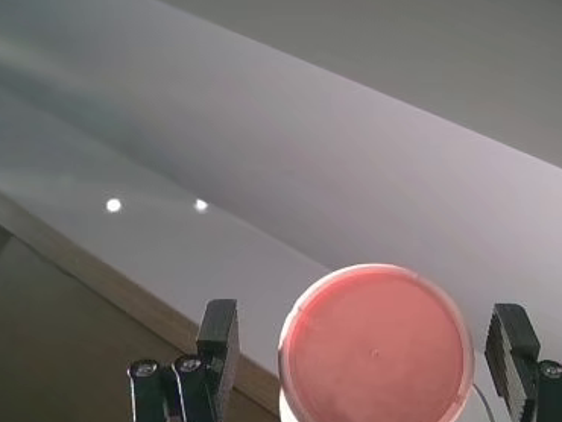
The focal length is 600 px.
Input: distance from the spot at (x=131, y=308) to the spot at (x=93, y=40) (m)? Just the number.
Output: 0.540
Input: Please estimate how far the spot at (x=503, y=143) lies from the spot at (x=539, y=152). In m, please. Just the number.
Output: 0.041
Input: How far is the spot at (x=211, y=131) from where the picture was taken (m)? Just the number.
Output: 1.086
Input: The spot at (x=146, y=114) is it farther from camera than the spot at (x=555, y=334)?
Output: Yes.
Input: Could you estimate how far the spot at (x=539, y=152) is from the camera (m)? Just the number.
Output: 0.661
